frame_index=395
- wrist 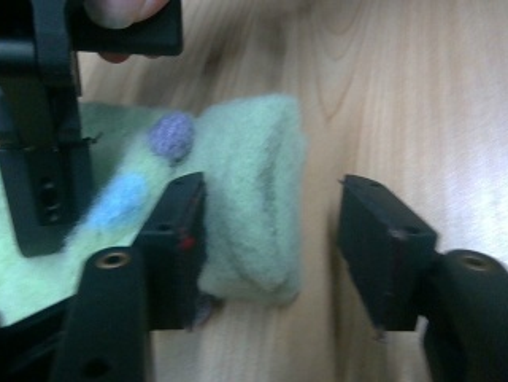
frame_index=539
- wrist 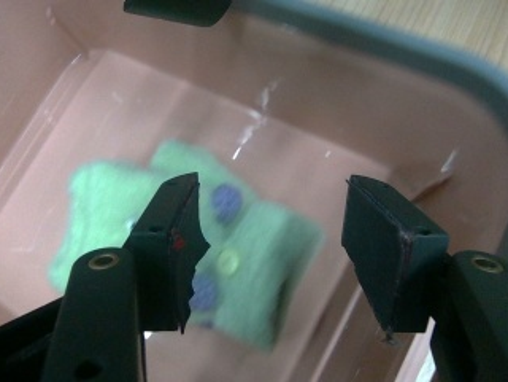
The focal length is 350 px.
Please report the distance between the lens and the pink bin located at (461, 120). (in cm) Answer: 11.4 cm
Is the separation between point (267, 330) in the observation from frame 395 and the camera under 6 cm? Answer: nope
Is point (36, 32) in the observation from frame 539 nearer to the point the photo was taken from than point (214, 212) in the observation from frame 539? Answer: nope
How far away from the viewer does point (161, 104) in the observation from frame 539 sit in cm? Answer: 21.7 cm
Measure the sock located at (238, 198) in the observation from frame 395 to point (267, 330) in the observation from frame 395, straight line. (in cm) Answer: 4.9 cm
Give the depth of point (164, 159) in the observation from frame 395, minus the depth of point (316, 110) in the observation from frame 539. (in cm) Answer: -5.7 cm
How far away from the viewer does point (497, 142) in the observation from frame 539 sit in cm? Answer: 10.5 cm
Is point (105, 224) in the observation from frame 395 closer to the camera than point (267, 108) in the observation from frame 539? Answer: yep
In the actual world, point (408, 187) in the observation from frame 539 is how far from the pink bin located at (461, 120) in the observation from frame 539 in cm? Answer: 6.6 cm
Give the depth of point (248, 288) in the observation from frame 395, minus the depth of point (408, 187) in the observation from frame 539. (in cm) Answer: -8.4 cm
